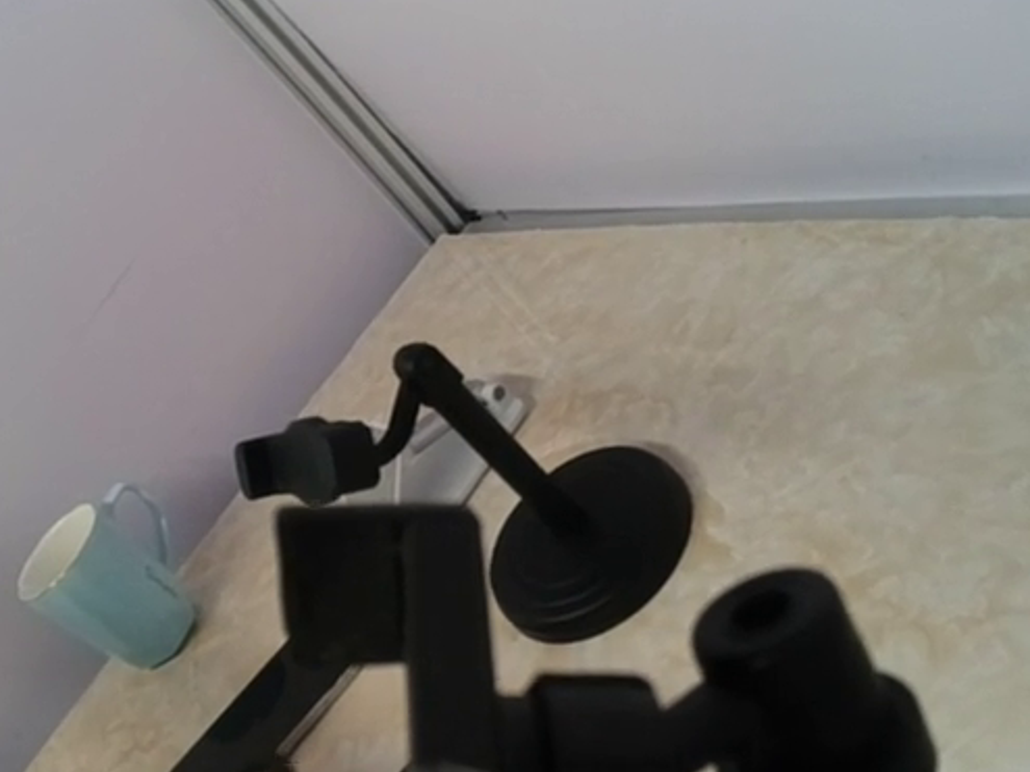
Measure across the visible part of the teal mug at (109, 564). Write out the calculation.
Physical size ≈ 12.5 cm
Opposite edges: (53, 526), (194, 621)
Size in pixels = √((194 − 53)² + (621 − 526)²) = 170 px
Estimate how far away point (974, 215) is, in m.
0.498
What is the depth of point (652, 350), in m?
0.608
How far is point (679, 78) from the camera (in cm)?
61.1
